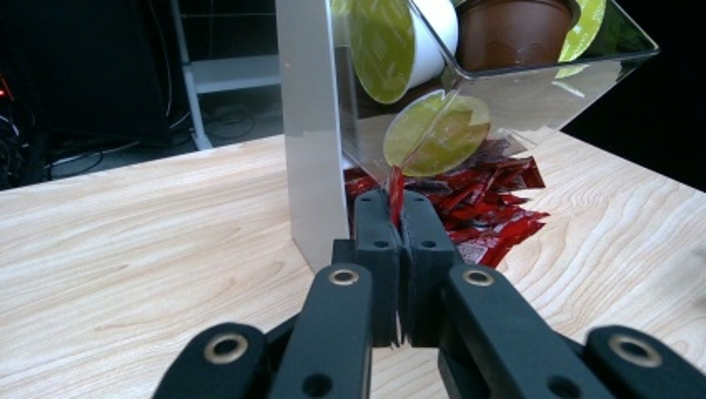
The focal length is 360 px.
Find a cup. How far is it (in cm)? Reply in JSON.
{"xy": [513, 29], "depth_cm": 14.3}
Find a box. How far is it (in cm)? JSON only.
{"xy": [535, 97], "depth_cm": 15.8}
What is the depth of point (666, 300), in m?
0.308
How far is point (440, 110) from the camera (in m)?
0.141
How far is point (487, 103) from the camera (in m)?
0.144
